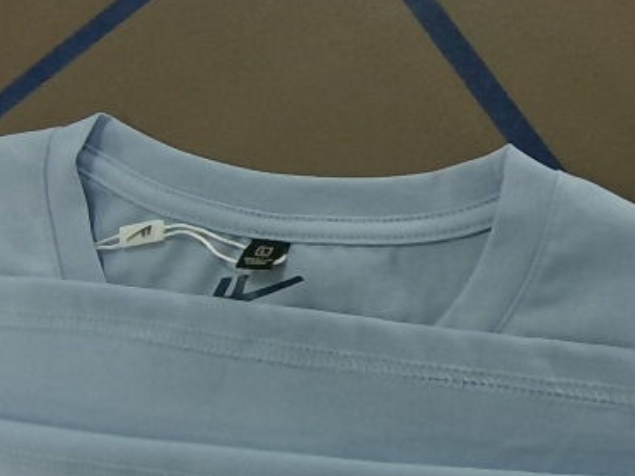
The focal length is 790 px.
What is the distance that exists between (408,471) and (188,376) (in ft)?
0.289

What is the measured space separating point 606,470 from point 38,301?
0.714 ft

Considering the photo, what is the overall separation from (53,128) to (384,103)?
0.136 m

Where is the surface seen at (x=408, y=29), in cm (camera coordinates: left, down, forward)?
(-3.3, -7.7, 28.6)

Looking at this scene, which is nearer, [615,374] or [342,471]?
[615,374]

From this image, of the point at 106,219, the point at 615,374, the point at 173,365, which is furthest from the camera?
the point at 106,219

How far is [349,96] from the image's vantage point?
0.290 metres

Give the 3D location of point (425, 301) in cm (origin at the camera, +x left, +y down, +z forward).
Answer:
(-3.7, 2.2, 26.7)

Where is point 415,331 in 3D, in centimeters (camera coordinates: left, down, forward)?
(-3.3, 3.1, 26.3)

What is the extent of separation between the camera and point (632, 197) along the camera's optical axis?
25.1 cm

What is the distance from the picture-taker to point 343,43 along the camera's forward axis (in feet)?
0.965

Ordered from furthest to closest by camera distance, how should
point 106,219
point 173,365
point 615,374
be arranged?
point 106,219
point 173,365
point 615,374

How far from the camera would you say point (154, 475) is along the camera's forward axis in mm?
292

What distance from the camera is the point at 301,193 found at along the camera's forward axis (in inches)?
11.26

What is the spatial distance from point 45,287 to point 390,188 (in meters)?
0.142

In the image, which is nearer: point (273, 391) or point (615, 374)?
point (615, 374)

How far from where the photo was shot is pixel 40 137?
1.084 ft

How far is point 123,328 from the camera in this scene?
11.98 inches

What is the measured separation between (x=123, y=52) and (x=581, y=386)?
0.715 ft

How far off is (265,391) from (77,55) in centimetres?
15.9

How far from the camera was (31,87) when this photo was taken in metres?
0.337

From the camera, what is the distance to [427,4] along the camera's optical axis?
0.937 ft

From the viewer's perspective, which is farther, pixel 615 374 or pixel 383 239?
pixel 383 239
